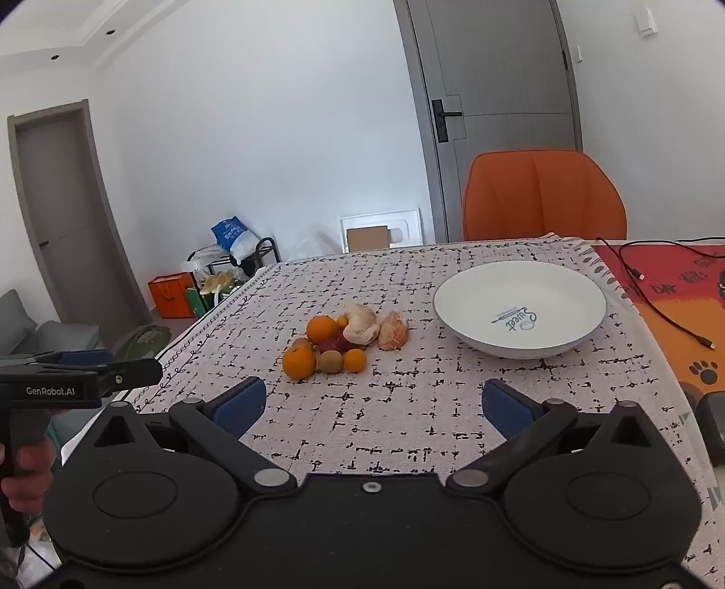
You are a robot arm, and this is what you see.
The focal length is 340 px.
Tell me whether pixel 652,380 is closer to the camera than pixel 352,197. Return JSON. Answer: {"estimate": true}
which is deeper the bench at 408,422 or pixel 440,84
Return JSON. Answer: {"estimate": "pixel 440,84"}
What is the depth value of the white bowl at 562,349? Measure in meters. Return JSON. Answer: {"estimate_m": 0.28}
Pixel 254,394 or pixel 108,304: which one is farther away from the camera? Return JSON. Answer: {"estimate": "pixel 108,304"}
